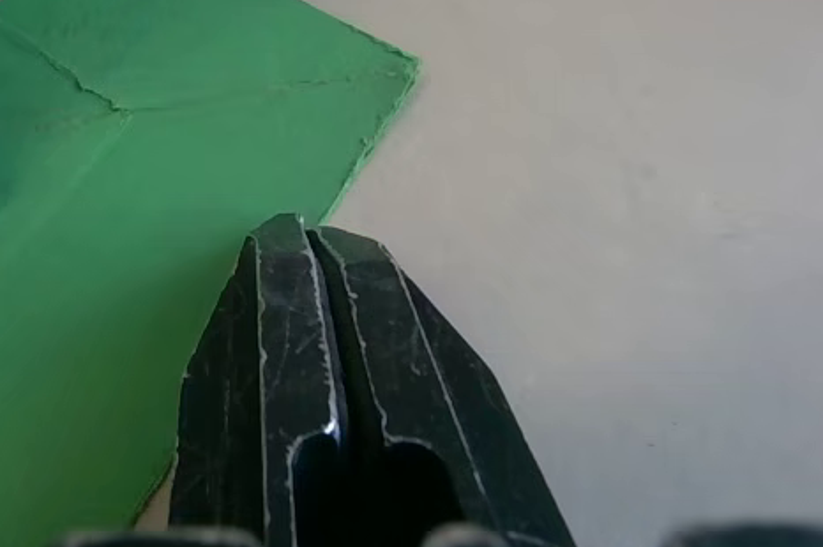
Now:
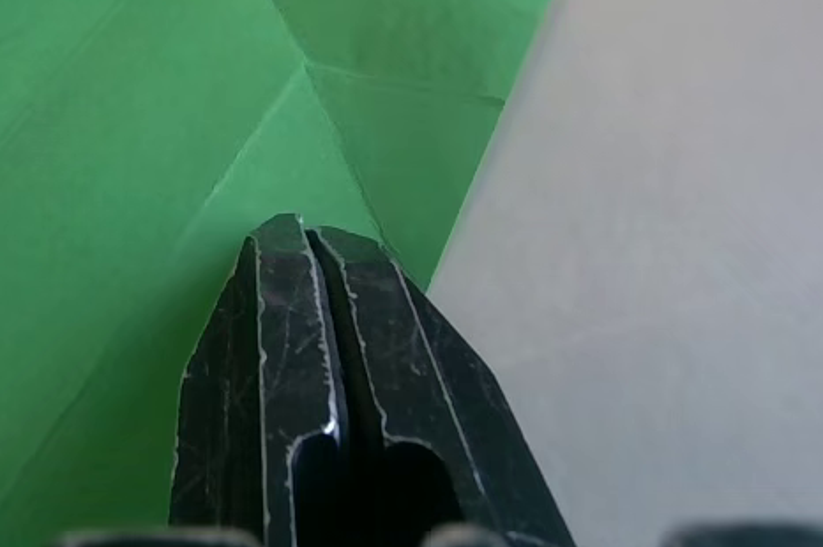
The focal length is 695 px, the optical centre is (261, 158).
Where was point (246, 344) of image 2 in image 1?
on the gripper
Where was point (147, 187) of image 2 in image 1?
hidden
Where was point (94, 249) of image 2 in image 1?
hidden
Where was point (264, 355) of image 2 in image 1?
on the gripper
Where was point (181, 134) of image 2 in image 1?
hidden
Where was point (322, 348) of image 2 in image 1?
on the gripper
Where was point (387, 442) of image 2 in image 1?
on the gripper
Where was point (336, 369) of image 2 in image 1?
on the gripper
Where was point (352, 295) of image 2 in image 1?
on the gripper
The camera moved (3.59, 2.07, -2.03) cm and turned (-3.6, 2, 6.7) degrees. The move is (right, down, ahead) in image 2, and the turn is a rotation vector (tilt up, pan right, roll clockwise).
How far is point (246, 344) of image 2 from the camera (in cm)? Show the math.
In image 1: it moves with the camera, so can't triangulate
Depth ≈ 6.6 cm
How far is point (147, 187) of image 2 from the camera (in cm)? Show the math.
In image 1: hidden, so can't triangulate
Depth ≈ 10.9 cm
